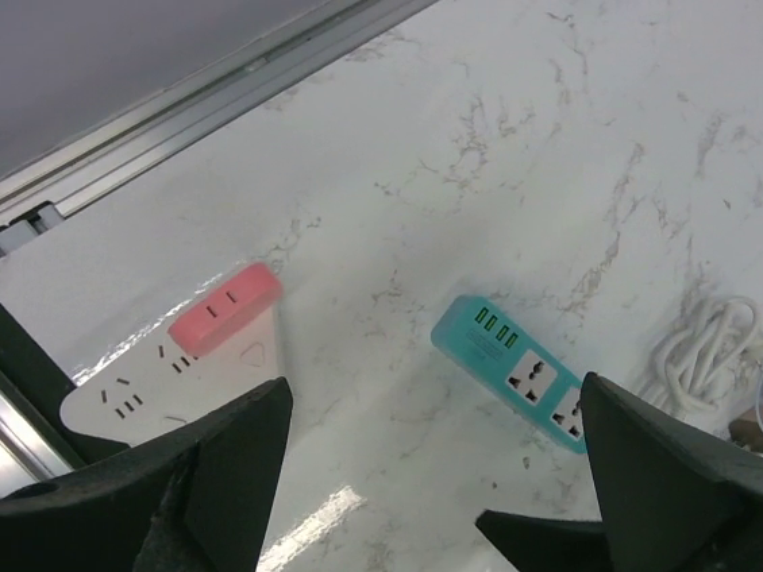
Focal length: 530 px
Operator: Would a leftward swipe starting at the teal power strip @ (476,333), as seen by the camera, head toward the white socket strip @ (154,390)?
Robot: yes
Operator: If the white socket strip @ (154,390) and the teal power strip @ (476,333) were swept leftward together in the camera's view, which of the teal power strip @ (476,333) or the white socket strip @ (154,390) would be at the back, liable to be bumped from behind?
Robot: the teal power strip
